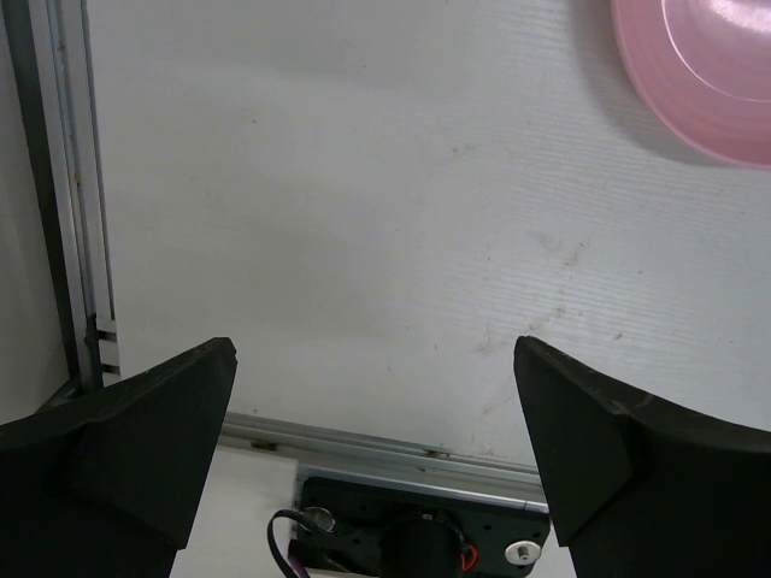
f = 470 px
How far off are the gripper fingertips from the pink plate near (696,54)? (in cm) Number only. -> 21.5
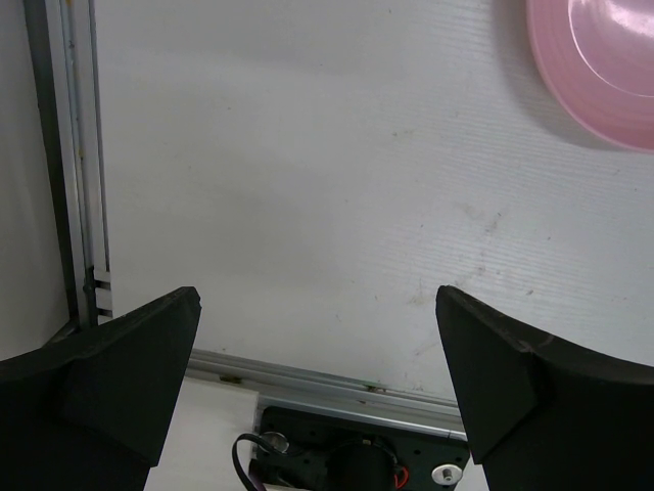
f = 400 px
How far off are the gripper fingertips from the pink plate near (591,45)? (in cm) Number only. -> 21.9
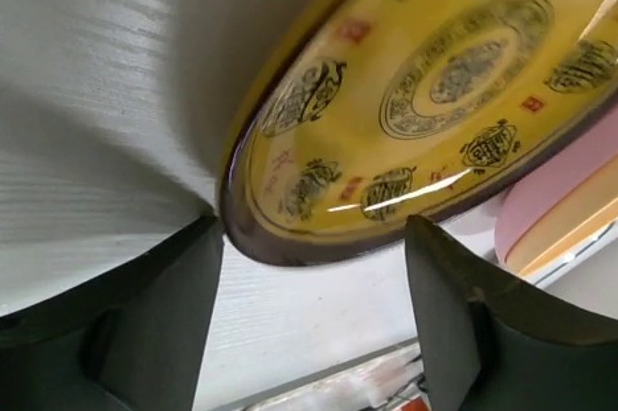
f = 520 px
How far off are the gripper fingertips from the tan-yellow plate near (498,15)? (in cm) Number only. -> 7.5
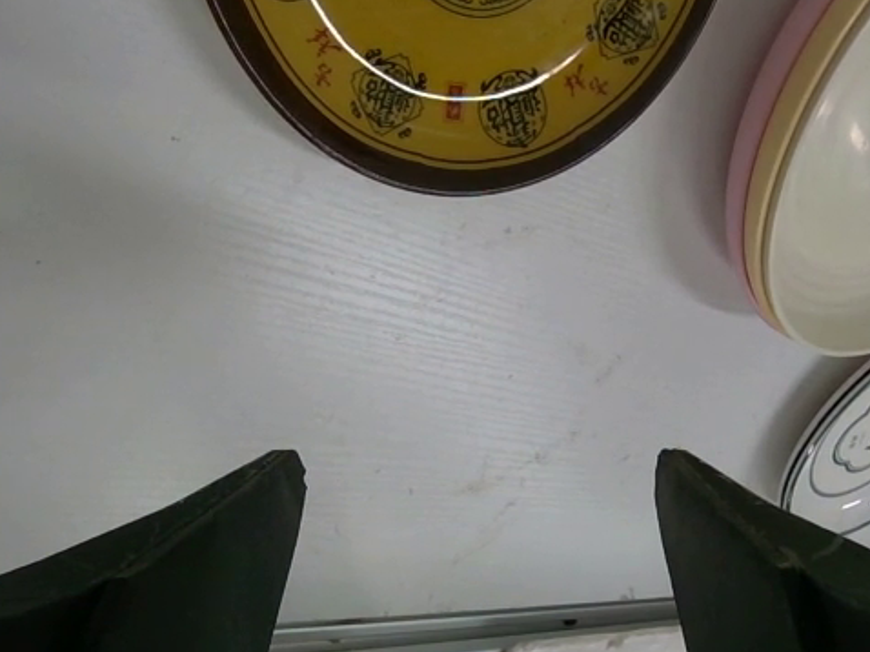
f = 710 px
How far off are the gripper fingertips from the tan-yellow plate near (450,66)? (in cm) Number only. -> 12.1
